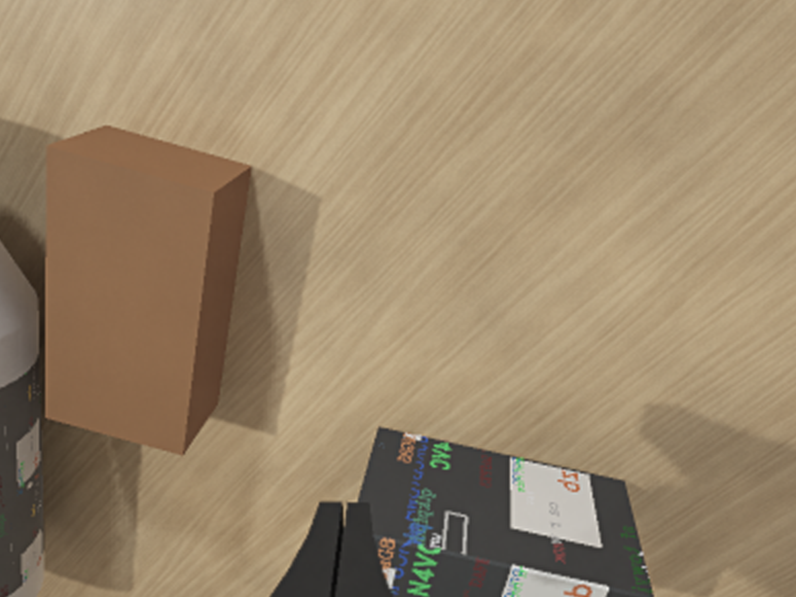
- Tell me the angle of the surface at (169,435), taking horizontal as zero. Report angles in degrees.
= 0
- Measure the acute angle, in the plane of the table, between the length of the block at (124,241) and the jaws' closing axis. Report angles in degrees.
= 78
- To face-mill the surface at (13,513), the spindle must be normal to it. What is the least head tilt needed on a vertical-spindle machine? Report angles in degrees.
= 77
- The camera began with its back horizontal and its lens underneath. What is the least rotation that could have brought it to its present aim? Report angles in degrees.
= 24
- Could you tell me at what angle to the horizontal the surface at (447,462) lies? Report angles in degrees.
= 90
